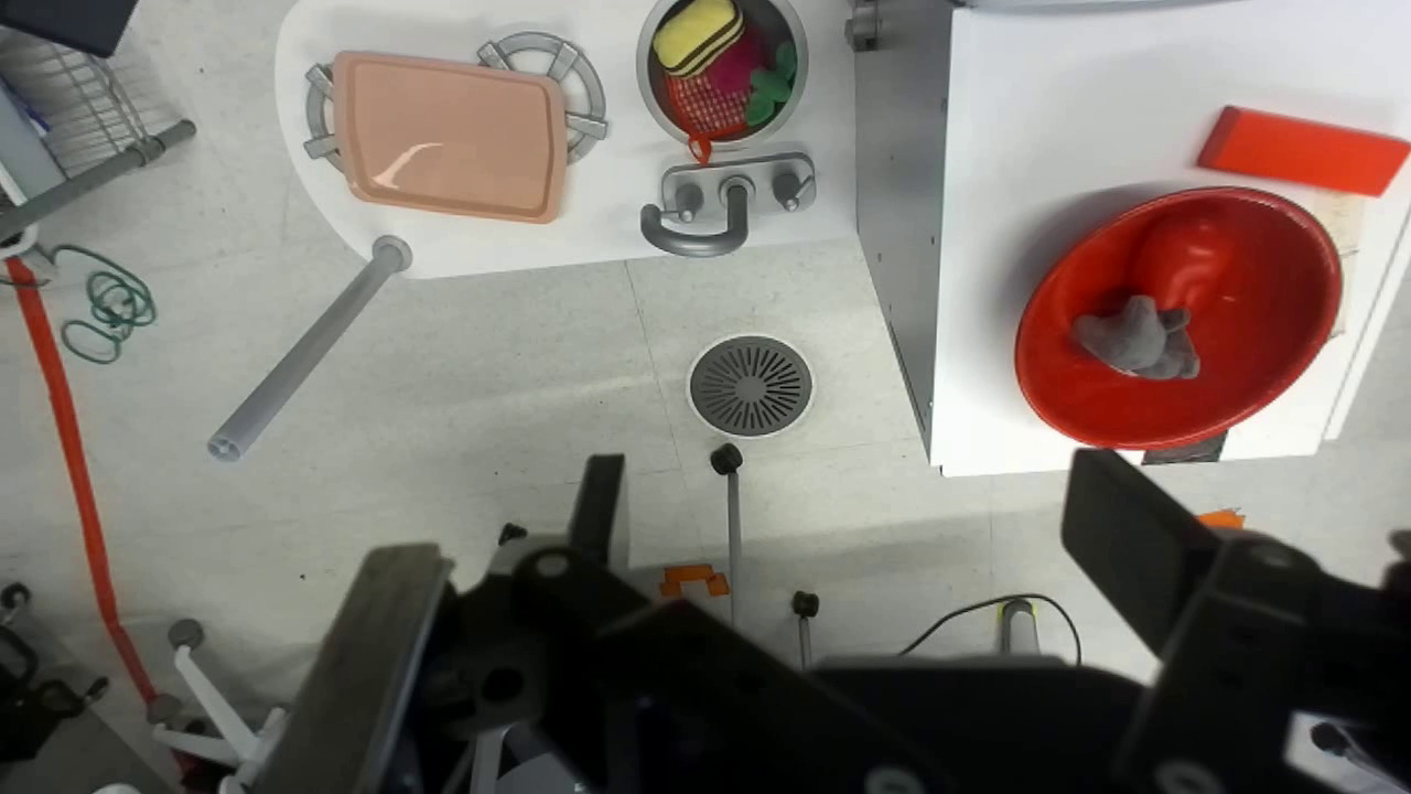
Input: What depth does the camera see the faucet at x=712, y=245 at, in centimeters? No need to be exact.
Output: 73 cm.
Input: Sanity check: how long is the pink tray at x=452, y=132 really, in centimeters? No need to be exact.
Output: 23 cm.
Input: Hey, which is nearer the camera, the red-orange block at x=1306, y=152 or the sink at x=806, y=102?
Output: The red-orange block.
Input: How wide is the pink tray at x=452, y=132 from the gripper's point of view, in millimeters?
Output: 152 mm.
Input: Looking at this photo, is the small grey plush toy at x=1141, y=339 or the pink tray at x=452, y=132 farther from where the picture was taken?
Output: The pink tray.
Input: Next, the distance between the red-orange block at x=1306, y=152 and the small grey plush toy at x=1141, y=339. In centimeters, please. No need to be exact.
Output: 12 cm.
